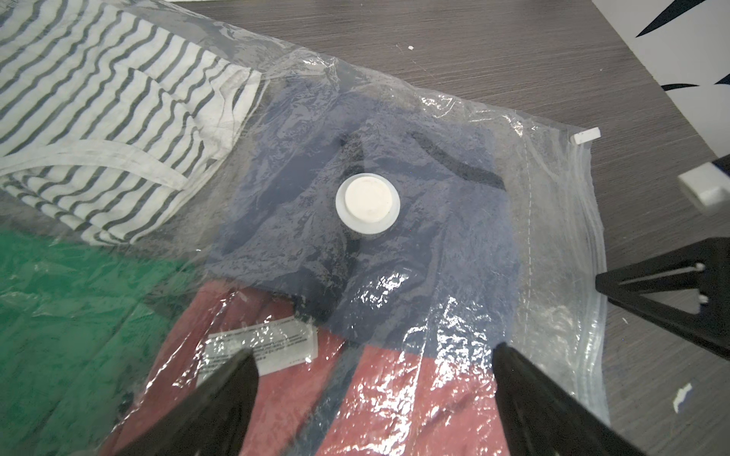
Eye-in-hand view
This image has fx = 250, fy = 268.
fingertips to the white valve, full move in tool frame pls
2 mm left; 5 mm up; 129 mm forward
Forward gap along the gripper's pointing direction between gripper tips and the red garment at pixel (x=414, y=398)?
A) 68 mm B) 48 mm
B
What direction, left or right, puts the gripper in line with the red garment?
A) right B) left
A
